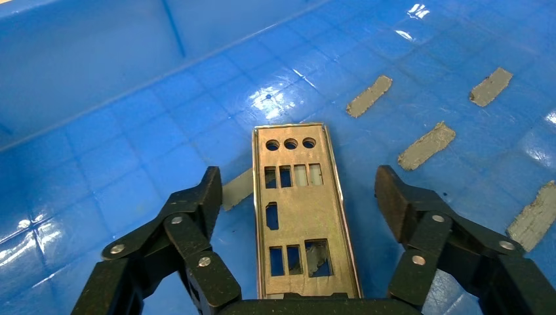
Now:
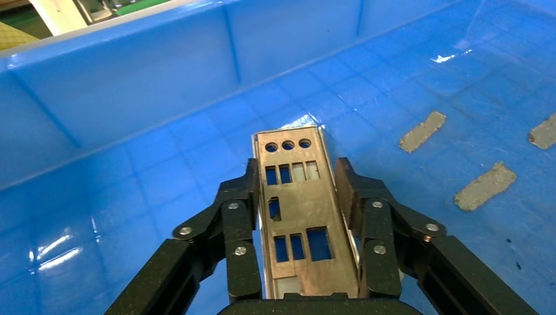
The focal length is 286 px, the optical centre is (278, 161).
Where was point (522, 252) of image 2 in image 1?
[457, 205]
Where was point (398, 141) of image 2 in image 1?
[346, 107]
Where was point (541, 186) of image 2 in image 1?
[478, 142]
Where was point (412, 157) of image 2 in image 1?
[358, 121]
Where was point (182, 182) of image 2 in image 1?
[126, 163]
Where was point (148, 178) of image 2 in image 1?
[89, 161]
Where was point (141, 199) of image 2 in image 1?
[82, 183]
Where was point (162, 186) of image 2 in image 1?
[105, 168]
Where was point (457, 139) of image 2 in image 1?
[403, 101]
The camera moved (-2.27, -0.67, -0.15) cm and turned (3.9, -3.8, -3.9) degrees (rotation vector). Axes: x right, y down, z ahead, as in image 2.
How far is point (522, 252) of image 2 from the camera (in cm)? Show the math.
Match in image 1: (457, 205)
Lens distortion: small
Corrected for the turn = (457, 205) rotated by (-3.9, 3.8, 3.9) degrees = (483, 241)
Shift in x = 483 - 522 = -39 px
Pixels from centre = 483 - 278 = 205 px
Depth = (focal length * move right - pixels from centre * move ahead) / shift = (286 * (-2.27) - 205 * (-0.15)) / (-39) = (-649.22 - (-30.75)) / (-39) = -618.47 / (-39) = 15.9 cm
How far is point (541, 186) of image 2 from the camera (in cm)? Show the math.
Match in image 1: (478, 142)
Lens distortion: small
Corrected for the turn = (478, 142) rotated by (-3.9, 3.8, 3.9) degrees = (508, 176)
Shift in x = 508 - 541 = -33 px
Pixels from centre = 508 - 278 = 230 px
Depth = (focal length * move right - pixels from centre * move ahead) / shift = (286 * (-2.27) - 230 * (-0.15)) / (-33) = (-649.22 - (-34.5)) / (-33) = -614.72 / (-33) = 18.6 cm
